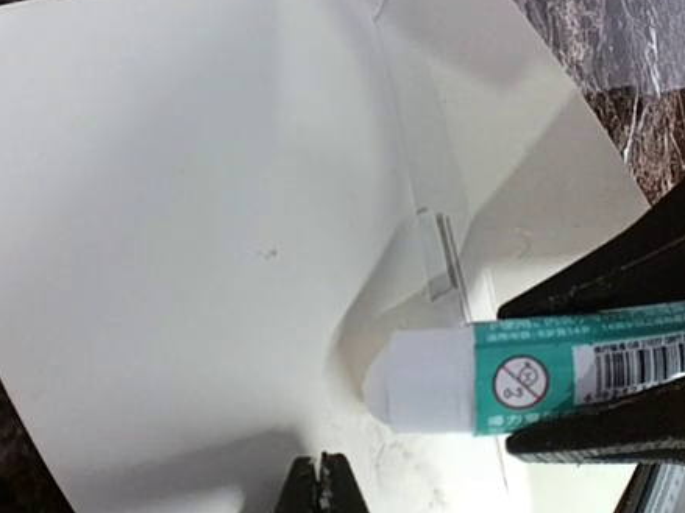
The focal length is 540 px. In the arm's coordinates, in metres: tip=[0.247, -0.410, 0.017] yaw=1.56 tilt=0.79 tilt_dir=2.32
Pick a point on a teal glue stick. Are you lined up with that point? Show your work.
Teal glue stick: pixel (479, 378)
Going straight down, the gripper lands at: (306, 468)
Gap right in the image ≈ 0.019 m
Gap up in the image ≈ 0.021 m
Image right, in the arm's axes = (cos(yaw), sin(yaw)) = (cos(1.56), sin(1.56)) = (0.011, 1.000)
Image up, in the arm's axes = (-sin(yaw), cos(yaw)) = (-1.000, 0.011)
Move = gap right × image right + gap up × image up = 0.019 × (0.011, 1.000) + 0.021 × (-1.000, 0.011) = (-0.021, 0.019) m
New position = tip + move = (0.247, -0.410) + (-0.021, 0.019) = (0.226, -0.391) m
Length of the move = √((-0.021)² + 0.019²) = 0.028 m
Lined up (within 0.02 m)? 0.028 ≥ 0.02, so no
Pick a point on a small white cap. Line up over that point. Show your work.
Small white cap: pixel (420, 381)
Going straight down, the gripper lands at: (306, 468)
Gap right in the image ≈ 0.013 m
Gap up in the image ≈ 0.020 m
Image right, in the arm's axes = (cos(yaw), sin(yaw)) = (cos(1.56), sin(1.56)) = (0.011, 1.000)
Image up, in the arm's axes = (-sin(yaw), cos(yaw)) = (-1.000, 0.011)
Move = gap right × image right + gap up × image up = 0.013 × (0.011, 1.000) + 0.020 × (-1.000, 0.011) = (-0.020, 0.013) m
New position = tip + move = (0.247, -0.410) + (-0.020, 0.013) = (0.227, -0.397) m
Length of the move = √((-0.020)² + 0.013²) = 0.024 m
Lined up before moving (within 0.02 m)? 0.024 ≥ 0.02, so no
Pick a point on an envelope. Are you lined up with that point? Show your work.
Envelope: pixel (205, 181)
Going straight down, the gripper lands at: (306, 468)
Gap right in the image ≈ -0.021 m
Gap up in the image ≈ 0.056 m
Image right, in the arm's axes = (cos(yaw), sin(yaw)) = (cos(1.56), sin(1.56)) = (0.011, 1.000)
Image up, in the arm's axes = (-sin(yaw), cos(yaw)) = (-1.000, 0.011)
Move = gap right × image right + gap up × image up = -0.021 × (0.011, 1.000) + 0.056 × (-1.000, 0.011) = (-0.056, -0.020) m
New position = tip + move = (0.247, -0.410) + (-0.056, -0.020) = (0.191, -0.430) m
Length of the move = √((-0.056)² + (-0.020)²) = 0.059 m
Lined up (within 0.02 m)? 0.059 ≥ 0.02, so no
